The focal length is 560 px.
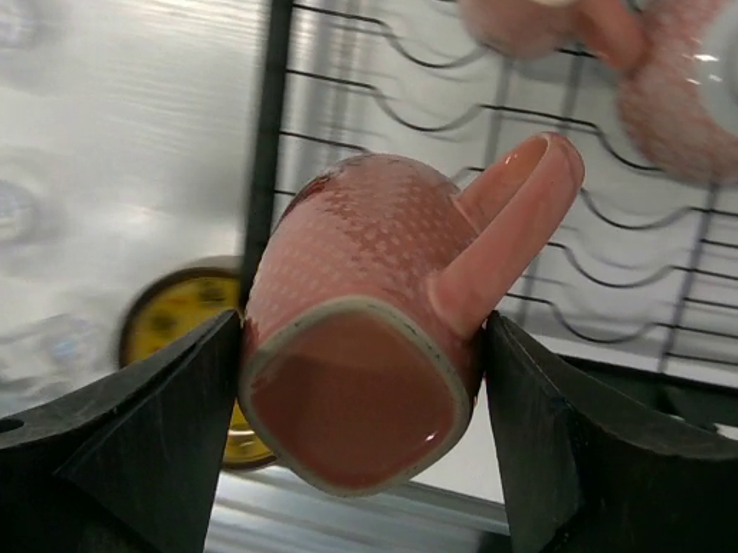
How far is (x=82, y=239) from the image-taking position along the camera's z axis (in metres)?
0.40

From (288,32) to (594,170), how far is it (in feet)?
0.62

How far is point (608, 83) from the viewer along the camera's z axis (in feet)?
0.99

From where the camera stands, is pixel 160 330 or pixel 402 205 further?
pixel 160 330

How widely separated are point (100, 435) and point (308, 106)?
287mm

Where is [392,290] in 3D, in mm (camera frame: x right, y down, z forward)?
(5, 3, 126)

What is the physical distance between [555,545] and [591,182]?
268 mm

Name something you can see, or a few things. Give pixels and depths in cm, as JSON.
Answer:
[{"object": "mug", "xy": [371, 333], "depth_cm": 12.4}, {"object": "rack tray", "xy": [343, 106], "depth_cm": 33.2}]

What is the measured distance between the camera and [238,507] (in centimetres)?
43.3

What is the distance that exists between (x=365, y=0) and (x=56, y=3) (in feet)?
0.67

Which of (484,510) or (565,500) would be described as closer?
(565,500)

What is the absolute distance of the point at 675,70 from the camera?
257 mm

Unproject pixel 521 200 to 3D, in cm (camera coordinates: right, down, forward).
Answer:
(3.8, -1.9, 13.8)

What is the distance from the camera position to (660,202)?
0.31m

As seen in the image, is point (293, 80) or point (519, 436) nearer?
point (519, 436)

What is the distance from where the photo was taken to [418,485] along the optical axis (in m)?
0.41

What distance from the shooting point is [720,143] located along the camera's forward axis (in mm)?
262

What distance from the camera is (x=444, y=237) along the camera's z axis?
147mm
